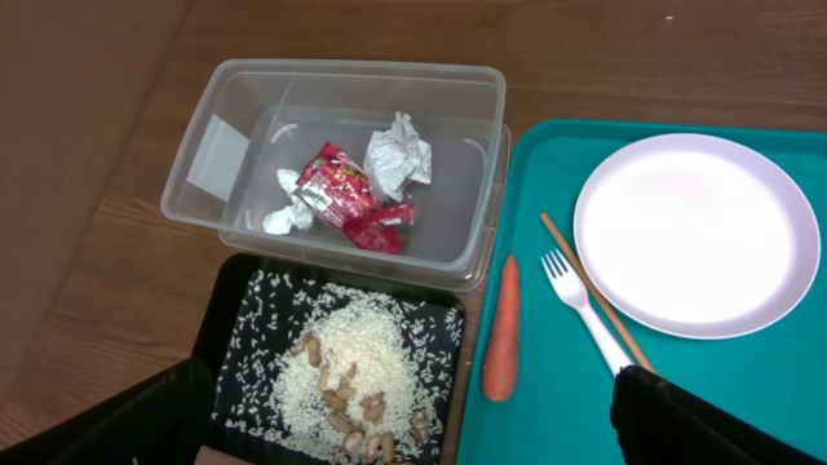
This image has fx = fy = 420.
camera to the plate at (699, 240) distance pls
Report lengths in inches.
14.6 in
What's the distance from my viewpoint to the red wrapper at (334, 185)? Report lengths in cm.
42.3 cm
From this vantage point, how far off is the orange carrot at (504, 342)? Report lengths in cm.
36.8 cm
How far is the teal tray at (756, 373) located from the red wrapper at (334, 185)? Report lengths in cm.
40.1 cm
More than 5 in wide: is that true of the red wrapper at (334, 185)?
no
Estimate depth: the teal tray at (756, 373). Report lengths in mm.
333 mm
